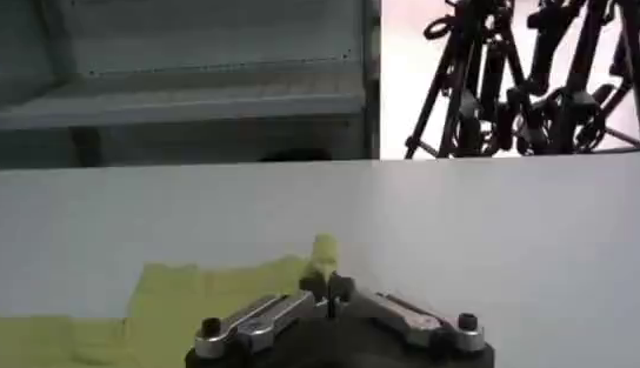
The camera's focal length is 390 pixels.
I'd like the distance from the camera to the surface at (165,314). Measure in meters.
0.216 m.
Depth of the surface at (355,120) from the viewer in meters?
It's roughly 1.183 m from the lens.
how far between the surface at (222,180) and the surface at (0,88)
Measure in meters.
It's about 1.031 m.
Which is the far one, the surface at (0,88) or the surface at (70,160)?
The farther one is the surface at (70,160).
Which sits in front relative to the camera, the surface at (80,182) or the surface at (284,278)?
It looks like the surface at (284,278) is nearer.
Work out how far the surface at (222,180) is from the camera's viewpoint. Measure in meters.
The depth is 0.367 m.
